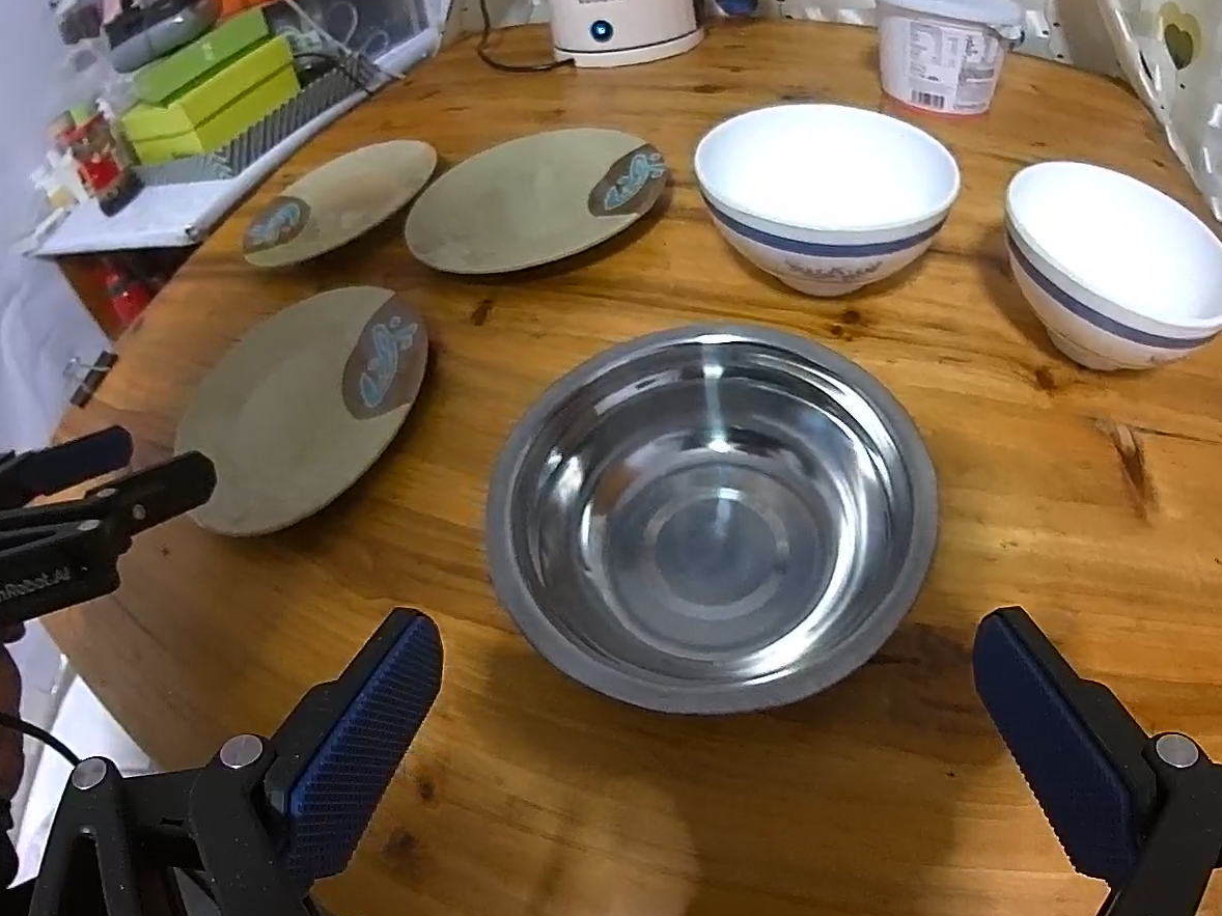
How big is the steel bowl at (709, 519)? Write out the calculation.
True size ~ 12.8 cm
Opposite edges: (485, 519), (937, 519)
Apparent size = 937 - 485 = 452 px
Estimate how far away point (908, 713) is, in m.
0.169
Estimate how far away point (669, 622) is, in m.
0.191
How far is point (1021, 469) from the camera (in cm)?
21.7
